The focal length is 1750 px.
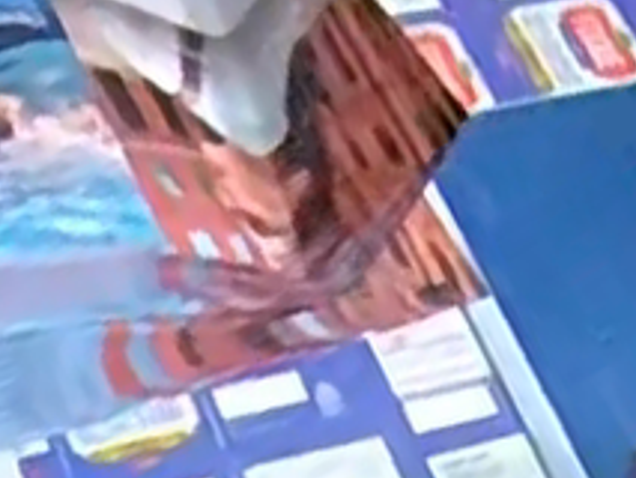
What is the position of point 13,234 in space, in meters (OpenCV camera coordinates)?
(-0.075, -0.001, 0.426)

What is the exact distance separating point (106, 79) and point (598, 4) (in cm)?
19.1

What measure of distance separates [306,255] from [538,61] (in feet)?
0.446

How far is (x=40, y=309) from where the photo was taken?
43.4cm

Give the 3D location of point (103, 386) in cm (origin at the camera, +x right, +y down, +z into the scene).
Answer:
(-5.6, 3.9, 45.8)

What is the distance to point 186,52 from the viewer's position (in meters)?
0.532

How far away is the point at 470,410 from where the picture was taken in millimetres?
484

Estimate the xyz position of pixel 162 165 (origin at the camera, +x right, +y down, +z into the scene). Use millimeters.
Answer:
(-42, -20, 472)

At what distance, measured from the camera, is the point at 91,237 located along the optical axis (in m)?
0.433

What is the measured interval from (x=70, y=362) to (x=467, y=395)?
0.112 metres

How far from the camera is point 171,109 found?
19.64 inches

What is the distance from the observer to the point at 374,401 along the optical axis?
0.481 m

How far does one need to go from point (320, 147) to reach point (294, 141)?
0.49 inches

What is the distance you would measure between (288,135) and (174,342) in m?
0.080

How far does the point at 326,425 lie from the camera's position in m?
0.475

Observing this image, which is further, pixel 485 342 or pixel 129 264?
pixel 485 342

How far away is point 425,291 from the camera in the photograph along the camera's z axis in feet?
1.653

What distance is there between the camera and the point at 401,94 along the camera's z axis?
0.487m
